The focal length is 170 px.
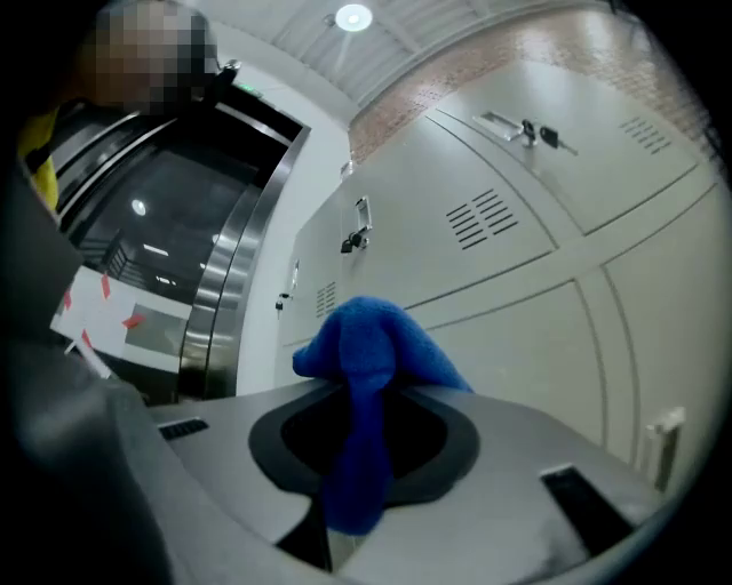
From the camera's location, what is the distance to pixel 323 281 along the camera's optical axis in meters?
0.36

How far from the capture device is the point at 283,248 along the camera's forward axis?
0.59m

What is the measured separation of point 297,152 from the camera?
90.0 cm

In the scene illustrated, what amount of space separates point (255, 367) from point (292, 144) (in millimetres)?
1294

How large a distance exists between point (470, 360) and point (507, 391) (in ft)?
0.14

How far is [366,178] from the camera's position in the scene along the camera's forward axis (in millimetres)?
367

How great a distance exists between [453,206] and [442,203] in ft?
0.06

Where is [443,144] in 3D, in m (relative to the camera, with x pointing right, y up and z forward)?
(0.128, 0.247, 0.227)

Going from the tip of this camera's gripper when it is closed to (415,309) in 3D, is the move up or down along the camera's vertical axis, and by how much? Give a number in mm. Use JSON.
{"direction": "up", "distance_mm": 31}

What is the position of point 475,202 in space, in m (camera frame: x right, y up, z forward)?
(0.126, 0.102, 0.171)

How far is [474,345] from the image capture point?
0.459ft

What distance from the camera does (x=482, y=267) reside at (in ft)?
0.50

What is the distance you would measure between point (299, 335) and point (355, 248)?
0.758 ft

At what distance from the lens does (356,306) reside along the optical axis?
3.65 inches

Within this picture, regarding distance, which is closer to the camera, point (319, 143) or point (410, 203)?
point (410, 203)

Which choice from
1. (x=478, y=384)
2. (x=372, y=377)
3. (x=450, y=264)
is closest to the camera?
(x=372, y=377)

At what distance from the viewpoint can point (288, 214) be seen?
0.68 meters

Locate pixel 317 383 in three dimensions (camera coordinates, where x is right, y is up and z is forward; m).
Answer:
(-0.027, -0.050, 0.084)

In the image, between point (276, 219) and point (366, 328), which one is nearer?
point (366, 328)

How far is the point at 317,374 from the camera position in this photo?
0.10m

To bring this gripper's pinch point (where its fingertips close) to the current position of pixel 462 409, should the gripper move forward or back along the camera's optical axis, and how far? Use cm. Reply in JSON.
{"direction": "back", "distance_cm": 5.1}

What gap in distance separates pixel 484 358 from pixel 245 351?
50.0cm

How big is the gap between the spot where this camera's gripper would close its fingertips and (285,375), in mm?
361

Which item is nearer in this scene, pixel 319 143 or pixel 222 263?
pixel 222 263

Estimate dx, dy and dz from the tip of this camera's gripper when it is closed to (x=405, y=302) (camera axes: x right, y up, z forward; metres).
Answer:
(0.053, 0.038, 0.099)

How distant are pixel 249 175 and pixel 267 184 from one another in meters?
0.44

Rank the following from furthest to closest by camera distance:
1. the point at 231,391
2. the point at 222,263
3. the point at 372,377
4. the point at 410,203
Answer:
the point at 222,263 → the point at 231,391 → the point at 410,203 → the point at 372,377
